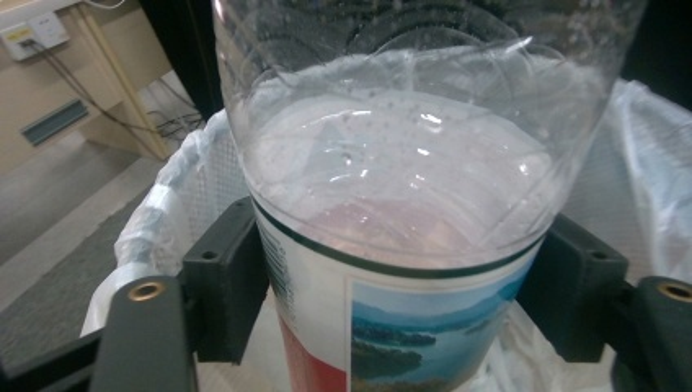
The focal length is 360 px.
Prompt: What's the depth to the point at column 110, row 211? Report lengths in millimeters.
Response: 1400 millimeters

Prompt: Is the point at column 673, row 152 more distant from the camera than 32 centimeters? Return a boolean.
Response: false

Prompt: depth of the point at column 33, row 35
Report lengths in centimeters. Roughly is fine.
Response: 106 centimeters

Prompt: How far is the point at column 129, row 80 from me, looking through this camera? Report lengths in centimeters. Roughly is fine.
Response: 137 centimeters

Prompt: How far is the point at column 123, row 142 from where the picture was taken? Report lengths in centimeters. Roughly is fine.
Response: 162 centimeters

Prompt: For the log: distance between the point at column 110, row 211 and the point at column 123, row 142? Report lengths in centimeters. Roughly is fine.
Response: 38 centimeters

